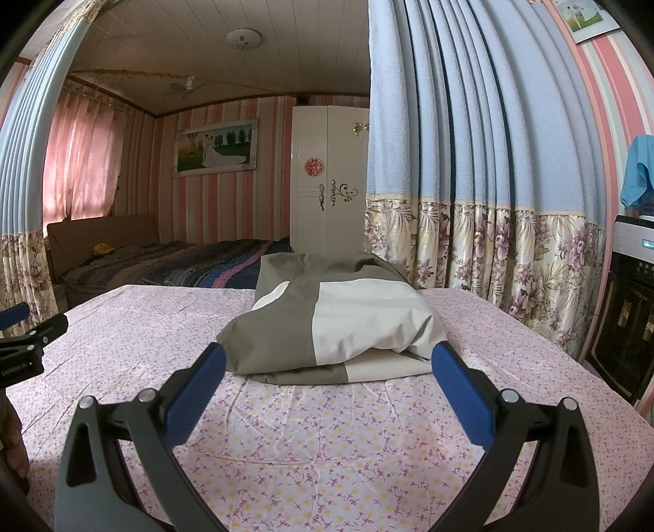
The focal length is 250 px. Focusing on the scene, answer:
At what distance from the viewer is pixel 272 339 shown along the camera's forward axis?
263mm

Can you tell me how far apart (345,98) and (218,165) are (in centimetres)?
201.0

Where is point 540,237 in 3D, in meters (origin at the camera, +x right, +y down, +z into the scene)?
(0.664, -0.095, 0.568)

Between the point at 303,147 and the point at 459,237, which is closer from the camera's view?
the point at 459,237

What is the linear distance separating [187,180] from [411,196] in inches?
138.57

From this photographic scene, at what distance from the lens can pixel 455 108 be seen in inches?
20.80

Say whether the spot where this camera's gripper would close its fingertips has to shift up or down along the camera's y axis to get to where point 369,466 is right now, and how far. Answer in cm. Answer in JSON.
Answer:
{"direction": "down", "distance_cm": 12.0}

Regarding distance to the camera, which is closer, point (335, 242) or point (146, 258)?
point (146, 258)

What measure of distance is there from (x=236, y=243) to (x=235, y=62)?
7.180 feet

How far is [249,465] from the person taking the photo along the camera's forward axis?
0.15m

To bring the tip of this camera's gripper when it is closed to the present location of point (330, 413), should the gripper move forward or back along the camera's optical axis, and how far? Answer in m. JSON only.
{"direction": "forward", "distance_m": 0.087}

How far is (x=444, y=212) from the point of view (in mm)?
601

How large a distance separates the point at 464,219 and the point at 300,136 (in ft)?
7.99

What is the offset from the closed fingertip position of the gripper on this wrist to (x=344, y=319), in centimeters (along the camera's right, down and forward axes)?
(1.8, 1.9, 14.0)

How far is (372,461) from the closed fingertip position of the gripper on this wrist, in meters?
0.13

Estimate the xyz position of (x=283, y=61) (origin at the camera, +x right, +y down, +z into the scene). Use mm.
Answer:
(-472, -2233, 2009)

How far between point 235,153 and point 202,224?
1.09 meters

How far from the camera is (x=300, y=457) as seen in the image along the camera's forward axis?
0.16m

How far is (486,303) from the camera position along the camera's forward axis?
1.616 feet

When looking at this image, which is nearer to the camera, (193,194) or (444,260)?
(444,260)

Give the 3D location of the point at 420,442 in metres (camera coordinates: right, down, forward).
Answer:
(0.081, 0.152, 0.169)

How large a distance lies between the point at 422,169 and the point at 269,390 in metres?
0.59

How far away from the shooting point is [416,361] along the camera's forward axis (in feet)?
0.88

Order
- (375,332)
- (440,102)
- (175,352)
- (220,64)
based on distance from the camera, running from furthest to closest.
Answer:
(220,64)
(440,102)
(175,352)
(375,332)

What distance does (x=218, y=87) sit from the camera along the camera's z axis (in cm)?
241.6

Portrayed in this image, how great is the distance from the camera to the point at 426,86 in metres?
0.51

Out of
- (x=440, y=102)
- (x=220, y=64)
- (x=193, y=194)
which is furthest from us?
(x=193, y=194)
